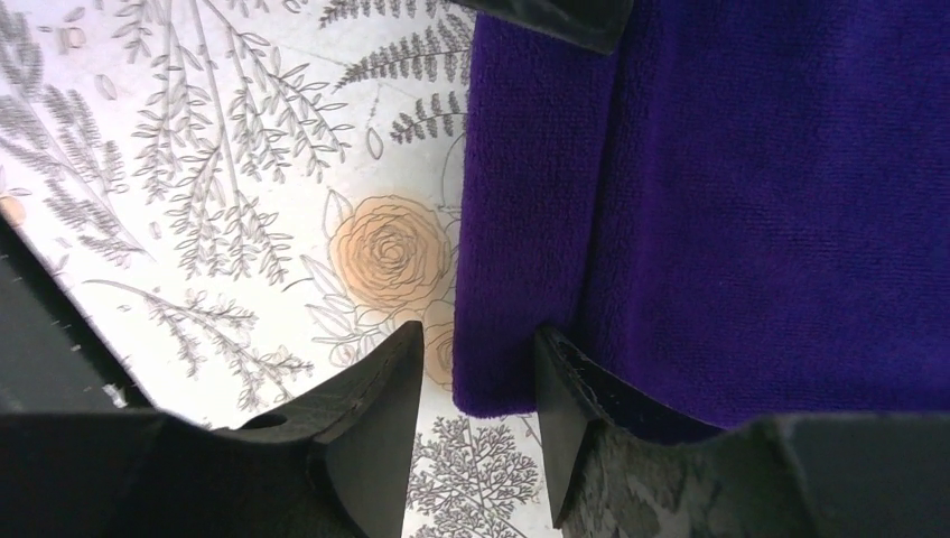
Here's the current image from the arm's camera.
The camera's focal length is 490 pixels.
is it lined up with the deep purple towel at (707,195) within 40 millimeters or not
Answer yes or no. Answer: no
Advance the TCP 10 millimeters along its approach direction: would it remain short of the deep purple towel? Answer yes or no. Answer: yes
